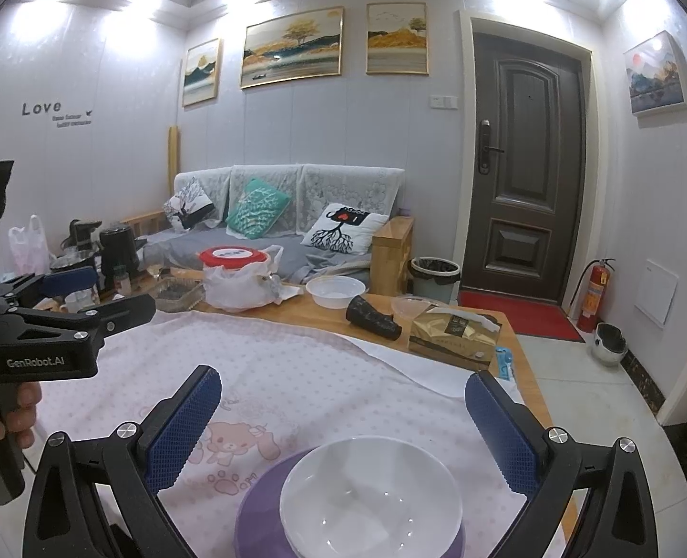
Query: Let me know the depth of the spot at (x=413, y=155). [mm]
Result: 1686 millimeters
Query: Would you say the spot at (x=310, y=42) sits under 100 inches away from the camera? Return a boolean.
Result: True
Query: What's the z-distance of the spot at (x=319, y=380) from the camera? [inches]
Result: 17.4 inches
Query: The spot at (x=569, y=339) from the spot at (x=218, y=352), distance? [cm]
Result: 187.6 centimeters
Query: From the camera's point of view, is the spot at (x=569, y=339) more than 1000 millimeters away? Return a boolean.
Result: True
